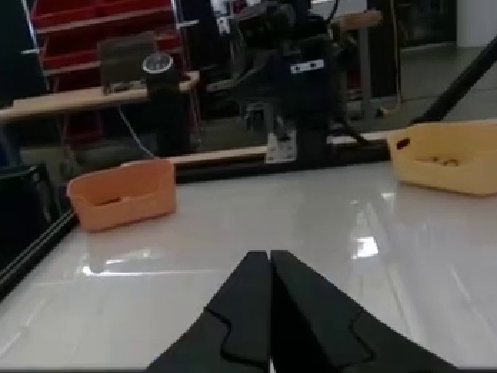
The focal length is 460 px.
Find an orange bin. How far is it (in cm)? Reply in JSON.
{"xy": [123, 195], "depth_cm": 69.6}
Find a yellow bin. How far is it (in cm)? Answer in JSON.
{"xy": [450, 152], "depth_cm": 64.6}
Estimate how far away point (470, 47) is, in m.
4.42
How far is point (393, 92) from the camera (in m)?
3.72
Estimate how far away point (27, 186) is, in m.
2.39
